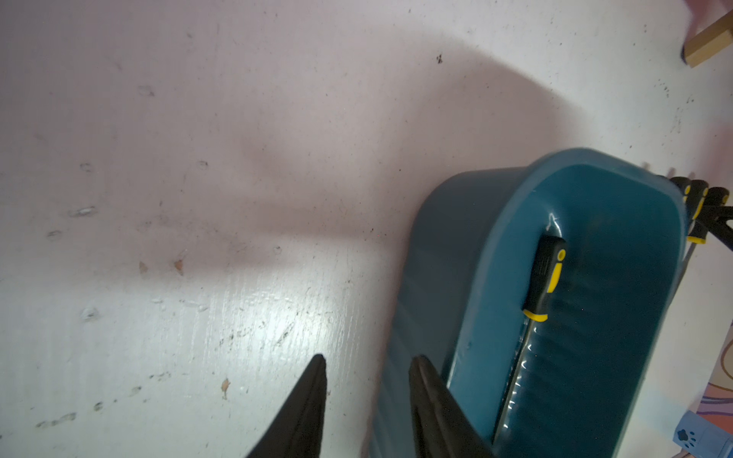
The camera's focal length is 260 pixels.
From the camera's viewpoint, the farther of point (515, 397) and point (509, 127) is point (515, 397).
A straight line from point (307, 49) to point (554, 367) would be 26.2 cm long.
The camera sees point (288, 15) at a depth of 10.7 cm.
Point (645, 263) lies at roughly 16.1 cm from the camera.
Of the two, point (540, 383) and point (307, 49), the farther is point (540, 383).
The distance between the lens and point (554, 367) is 20.0 cm.
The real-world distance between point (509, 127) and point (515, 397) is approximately 20.4 cm.
